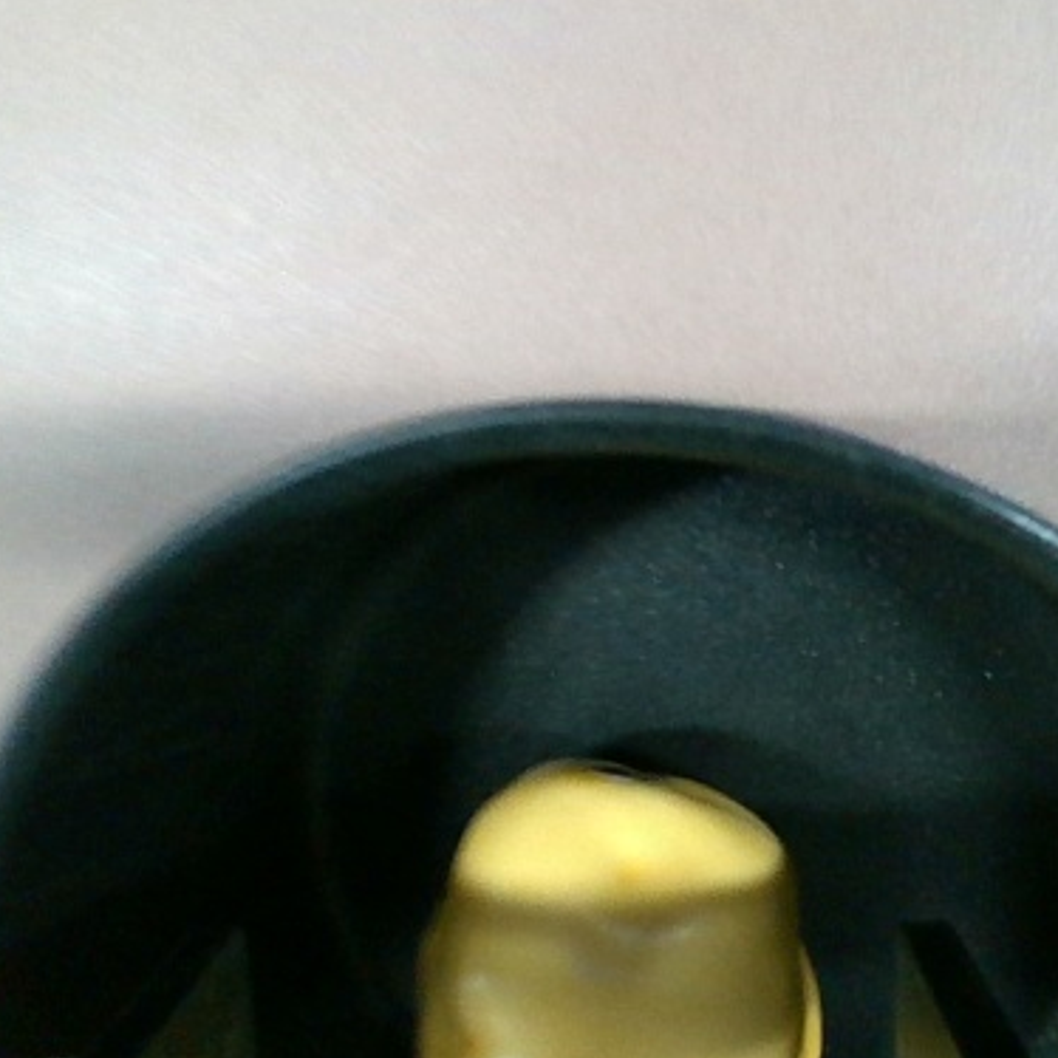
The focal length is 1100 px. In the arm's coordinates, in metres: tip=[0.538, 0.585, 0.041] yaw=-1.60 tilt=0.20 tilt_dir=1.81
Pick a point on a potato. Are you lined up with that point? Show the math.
Potato: pixel (620, 1022)
Going straight down, the gripper lands at: (574, 943)
Error right in the picture ≈ 0.010 m
Error up in the picture ≈ -0.004 m
Picture right, in the arm's axes = (cos(yaw), sin(yaw)) = (cos(-1.60), sin(-1.60)) = (-0.029, -1.000)
Picture up, in the arm's axes = (-sin(yaw), cos(yaw)) = (1.000, -0.029)
Move = error right * picture right + error up * picture up = 0.010 * (-0.029, -1.000) + (-0.004) * (1.000, -0.029) = (-0.004, -0.010) m
New position = tip + move = (0.538, 0.585) + (-0.004, -0.010) = (0.534, 0.575) m
Distance to move = sqrt((-0.004)^2 + (-0.010)^2) = 0.011 m
Lined up (within 0.02 m)? 0.011 < 0.02, so yes
